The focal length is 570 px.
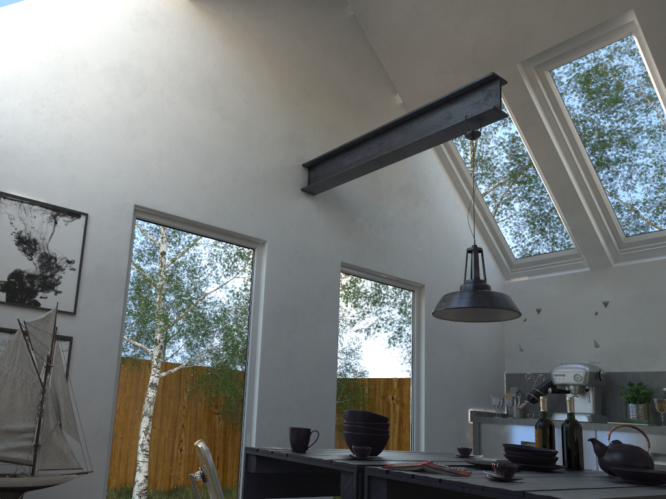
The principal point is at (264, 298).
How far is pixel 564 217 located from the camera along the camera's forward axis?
15.6 ft

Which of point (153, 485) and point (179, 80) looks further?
point (179, 80)

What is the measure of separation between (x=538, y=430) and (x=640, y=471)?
69 cm

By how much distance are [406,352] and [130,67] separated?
118 inches

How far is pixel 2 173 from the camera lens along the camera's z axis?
2.99m

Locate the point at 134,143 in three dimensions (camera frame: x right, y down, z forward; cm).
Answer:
(-77, -94, 345)

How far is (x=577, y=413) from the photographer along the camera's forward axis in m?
4.44

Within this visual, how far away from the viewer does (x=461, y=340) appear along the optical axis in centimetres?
508

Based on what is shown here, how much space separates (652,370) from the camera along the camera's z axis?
4.42 m

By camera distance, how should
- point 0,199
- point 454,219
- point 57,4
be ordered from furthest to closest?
1. point 454,219
2. point 57,4
3. point 0,199

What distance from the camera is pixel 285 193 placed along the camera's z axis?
4.10 m

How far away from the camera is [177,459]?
3.46 metres

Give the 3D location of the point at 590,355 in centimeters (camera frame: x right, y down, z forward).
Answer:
(277, 49, 480)

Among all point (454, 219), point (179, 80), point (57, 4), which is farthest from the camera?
point (454, 219)

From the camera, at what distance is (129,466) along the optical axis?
328 centimetres

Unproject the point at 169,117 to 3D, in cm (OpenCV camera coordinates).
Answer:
(-58, -115, 362)

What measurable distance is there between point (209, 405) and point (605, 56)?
370 centimetres

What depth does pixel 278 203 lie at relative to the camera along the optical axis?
159 inches

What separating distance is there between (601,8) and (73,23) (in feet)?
11.0

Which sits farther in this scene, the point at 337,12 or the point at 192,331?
the point at 337,12

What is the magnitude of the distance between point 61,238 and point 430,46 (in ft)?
10.9

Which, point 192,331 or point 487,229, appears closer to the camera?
point 192,331

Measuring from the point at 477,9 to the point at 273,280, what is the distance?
2530 mm
